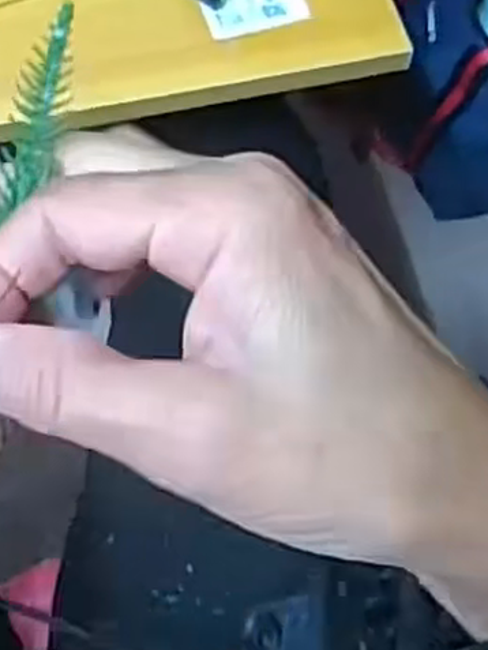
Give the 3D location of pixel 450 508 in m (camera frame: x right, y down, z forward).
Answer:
(0.039, 0.034, 0.193)

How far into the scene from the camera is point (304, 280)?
0.610 feet

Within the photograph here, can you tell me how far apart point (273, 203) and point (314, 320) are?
24 mm

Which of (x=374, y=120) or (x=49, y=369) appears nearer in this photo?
(x=49, y=369)

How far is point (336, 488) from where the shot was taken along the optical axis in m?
0.185

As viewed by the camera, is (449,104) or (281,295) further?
(449,104)

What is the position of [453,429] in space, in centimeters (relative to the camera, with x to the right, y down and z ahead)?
(4.0, 2.0, 19.5)

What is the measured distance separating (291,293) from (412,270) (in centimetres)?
81.2

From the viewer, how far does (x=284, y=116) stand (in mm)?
524

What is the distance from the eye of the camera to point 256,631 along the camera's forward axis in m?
0.246

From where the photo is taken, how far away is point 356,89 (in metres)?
1.007

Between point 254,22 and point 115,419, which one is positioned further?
point 254,22

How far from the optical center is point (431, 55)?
83.7 cm

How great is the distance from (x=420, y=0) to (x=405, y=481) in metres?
0.755

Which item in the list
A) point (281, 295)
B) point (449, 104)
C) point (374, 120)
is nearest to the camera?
point (281, 295)

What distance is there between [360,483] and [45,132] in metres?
0.099

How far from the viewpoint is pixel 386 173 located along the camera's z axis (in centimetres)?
102.6

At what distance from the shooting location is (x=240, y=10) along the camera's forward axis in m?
0.455

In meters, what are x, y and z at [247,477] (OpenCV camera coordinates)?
(0.000, 0.028, 0.184)

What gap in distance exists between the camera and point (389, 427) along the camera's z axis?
188 mm

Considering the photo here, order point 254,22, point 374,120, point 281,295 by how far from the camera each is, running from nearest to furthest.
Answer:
point 281,295, point 254,22, point 374,120

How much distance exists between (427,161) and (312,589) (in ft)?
2.421

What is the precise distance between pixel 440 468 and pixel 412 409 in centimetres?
1.2
